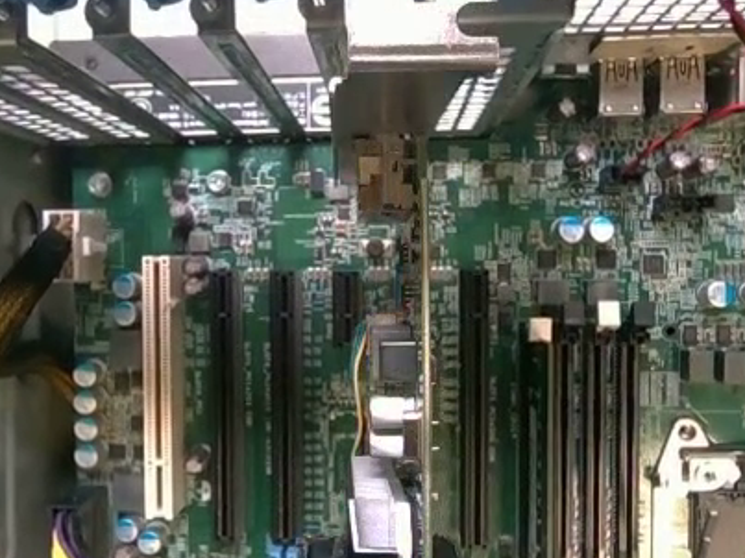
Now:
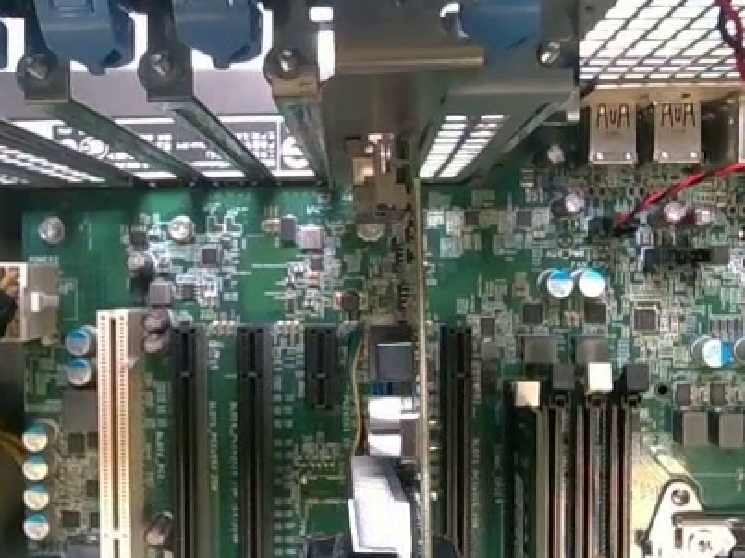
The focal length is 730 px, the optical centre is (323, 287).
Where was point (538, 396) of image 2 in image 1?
[551, 333]
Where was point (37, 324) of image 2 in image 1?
[88, 266]
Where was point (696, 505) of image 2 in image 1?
[702, 440]
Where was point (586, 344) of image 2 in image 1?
[597, 288]
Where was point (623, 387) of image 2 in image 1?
[631, 324]
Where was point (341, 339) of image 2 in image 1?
[366, 284]
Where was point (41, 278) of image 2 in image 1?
[91, 225]
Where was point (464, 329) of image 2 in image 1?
[482, 272]
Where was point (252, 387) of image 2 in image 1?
[284, 327]
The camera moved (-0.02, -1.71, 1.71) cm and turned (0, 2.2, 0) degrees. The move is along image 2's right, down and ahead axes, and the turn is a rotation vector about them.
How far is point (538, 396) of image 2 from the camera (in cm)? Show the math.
In image 1: (551, 333)
Lens distortion: small
With the camera's turn undone = (551, 333) rotated by (0, -2.2, 0) degrees = (521, 332)
Shift in y = 332 − 396 = -64 px
Pixels from centre = 332 − 287 = 45 px
Depth = (focal length × move down − pixels from centre × move ahead) ÷ shift = (730 × (-1.71) − 45 × 1.71) ÷ (-64) = (-1248.3 − 76.95) ÷ (-64) = -1325.25 ÷ (-64) = 20.7 cm
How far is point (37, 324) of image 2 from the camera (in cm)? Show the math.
In image 1: (88, 266)
Lens distortion: small
With the camera's turn undone = (88, 266) rotated by (0, -2.2, 0) degrees = (57, 266)
Shift in y = 266 − 324 = -58 px
Pixels from centre = 266 − 287 = -21 px
Depth = (focal length × move down − pixels from centre × move ahead) ÷ shift = (730 × (-1.71) − (-21) × 1.71) ÷ (-58) = (-1248.3 − (-35.91)) ÷ (-58) = -1212.39 ÷ (-58) = 20.9 cm
